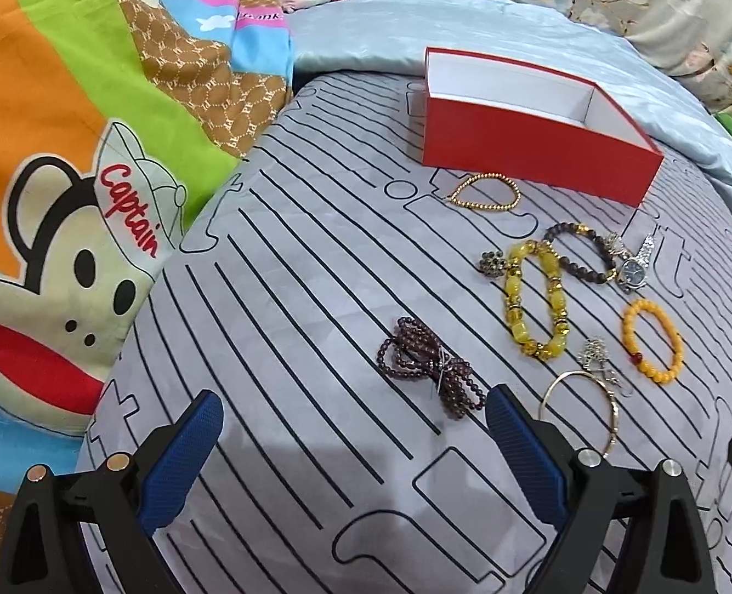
From the camera, point (422, 116) is more distant than point (284, 500) by 7 in.
Weighing point (270, 561) against point (348, 310) for camera distance, the nearer is point (270, 561).
The z-distance from the camera to point (242, 387) is 7 in.
The segment joining point (348, 310) and point (422, 116) has a length of 10 in.
Measured from the camera, the closer of point (532, 54) and point (388, 409) is point (388, 409).
The 3D distance between point (284, 500) and point (388, 409) comes to 3 in.
